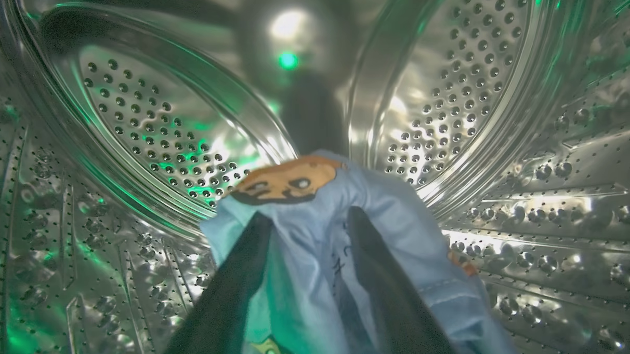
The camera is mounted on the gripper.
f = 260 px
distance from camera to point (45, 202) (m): 0.217
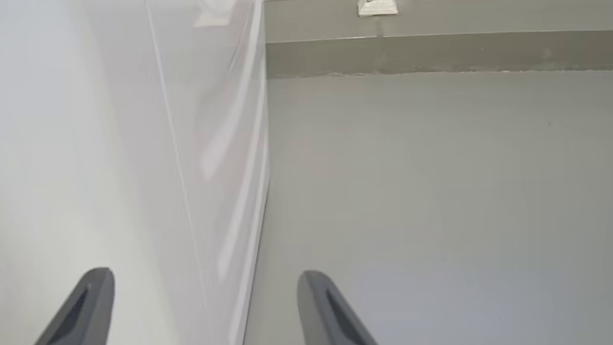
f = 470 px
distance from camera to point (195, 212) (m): 0.231
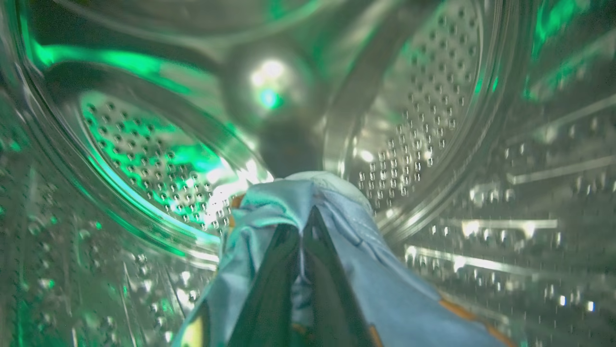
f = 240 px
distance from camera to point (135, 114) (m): 0.272
